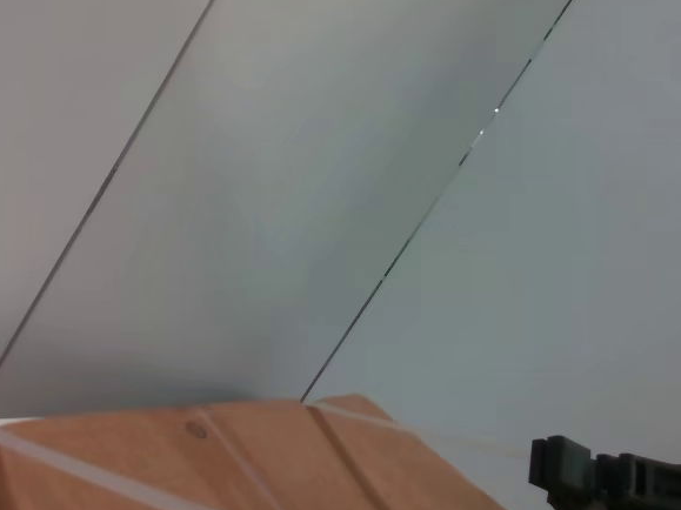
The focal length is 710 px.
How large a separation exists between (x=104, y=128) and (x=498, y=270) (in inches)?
17.30

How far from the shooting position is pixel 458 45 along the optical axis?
0.744 metres

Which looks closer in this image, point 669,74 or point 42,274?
point 42,274

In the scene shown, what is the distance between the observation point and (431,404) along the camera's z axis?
817 mm

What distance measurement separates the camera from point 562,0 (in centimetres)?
78.2

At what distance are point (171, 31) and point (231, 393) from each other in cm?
42.0

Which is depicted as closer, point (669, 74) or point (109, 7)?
point (109, 7)

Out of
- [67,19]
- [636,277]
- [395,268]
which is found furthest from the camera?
[395,268]

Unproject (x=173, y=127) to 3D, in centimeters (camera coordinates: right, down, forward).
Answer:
(-14.6, -11.2, 62.8)

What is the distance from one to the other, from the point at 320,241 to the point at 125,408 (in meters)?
0.271

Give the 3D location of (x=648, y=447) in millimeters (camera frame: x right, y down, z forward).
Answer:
(302, 189, 711)

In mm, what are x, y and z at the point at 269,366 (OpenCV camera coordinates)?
(-82, 130, 837)

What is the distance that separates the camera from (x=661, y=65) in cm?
74.1

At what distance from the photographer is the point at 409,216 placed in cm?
83.0

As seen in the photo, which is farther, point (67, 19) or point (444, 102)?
point (444, 102)

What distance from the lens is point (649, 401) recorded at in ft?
2.346

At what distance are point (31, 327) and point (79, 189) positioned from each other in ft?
0.460

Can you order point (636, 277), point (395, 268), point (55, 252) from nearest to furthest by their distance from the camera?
point (55, 252), point (636, 277), point (395, 268)

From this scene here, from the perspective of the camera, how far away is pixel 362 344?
86.6 centimetres

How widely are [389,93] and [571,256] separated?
25.8cm

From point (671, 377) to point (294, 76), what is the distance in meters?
0.466

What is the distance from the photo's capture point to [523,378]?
0.772 m

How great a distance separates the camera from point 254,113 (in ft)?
2.169
